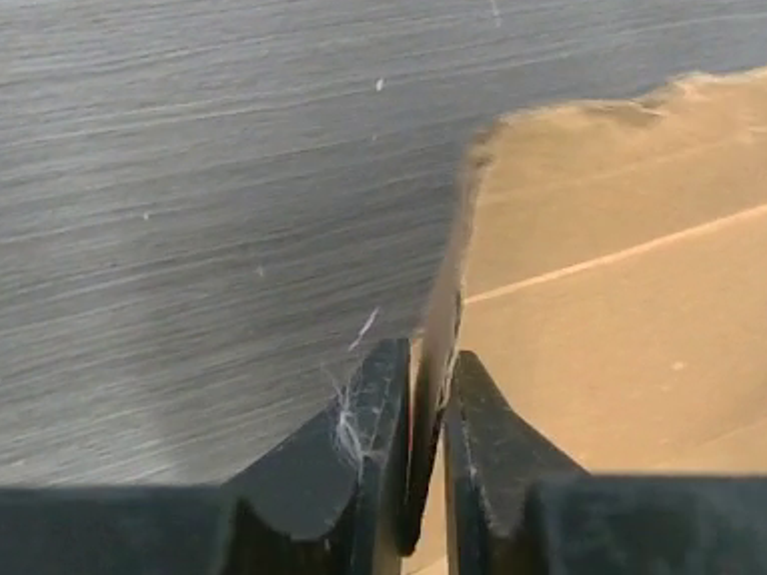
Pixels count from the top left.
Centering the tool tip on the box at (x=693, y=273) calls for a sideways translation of 71 mm to the right.
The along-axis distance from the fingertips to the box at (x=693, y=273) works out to 47 mm.
